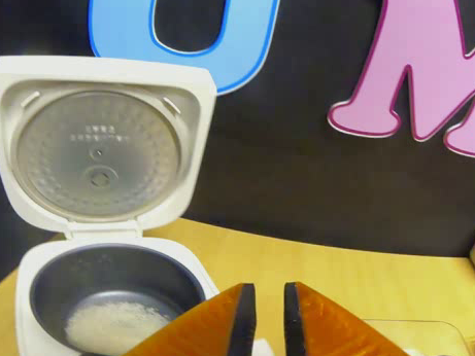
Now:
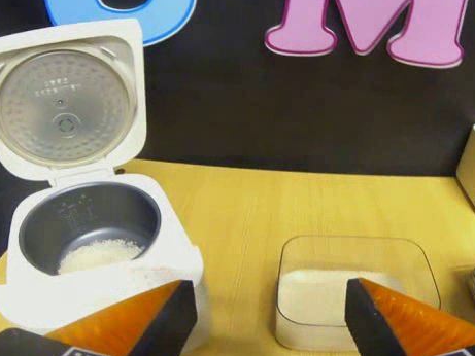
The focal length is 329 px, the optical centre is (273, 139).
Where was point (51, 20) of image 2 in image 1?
[91, 40]
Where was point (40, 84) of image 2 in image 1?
[80, 128]
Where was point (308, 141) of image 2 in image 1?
[341, 216]
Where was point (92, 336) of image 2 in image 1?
on the gripper
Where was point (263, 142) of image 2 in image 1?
[295, 212]
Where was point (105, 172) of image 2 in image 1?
[132, 233]
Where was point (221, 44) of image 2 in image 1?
[280, 109]
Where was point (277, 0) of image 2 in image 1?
[352, 74]
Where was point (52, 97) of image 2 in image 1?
[90, 144]
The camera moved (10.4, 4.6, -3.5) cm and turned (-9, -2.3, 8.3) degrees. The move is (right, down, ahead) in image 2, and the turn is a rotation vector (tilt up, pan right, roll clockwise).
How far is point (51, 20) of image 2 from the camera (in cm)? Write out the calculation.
In image 1: (91, 40)
Lens distortion: too large to triangulate
Estimated depth ≈ 46.4 cm
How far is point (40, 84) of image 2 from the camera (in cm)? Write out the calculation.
In image 1: (80, 128)
Lens distortion: too large to triangulate
Estimated depth ≈ 33.9 cm
